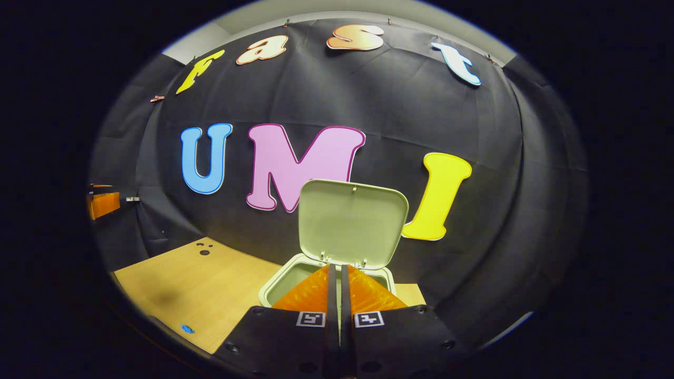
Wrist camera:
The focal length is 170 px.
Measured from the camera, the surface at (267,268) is 24.4 in away.
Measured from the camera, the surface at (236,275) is 20.1 in away.
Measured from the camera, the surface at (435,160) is 15.5 in away.
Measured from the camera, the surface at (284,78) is 15.5 in away.
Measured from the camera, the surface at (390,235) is 11.6 in away.
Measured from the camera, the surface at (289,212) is 20.1 in away.
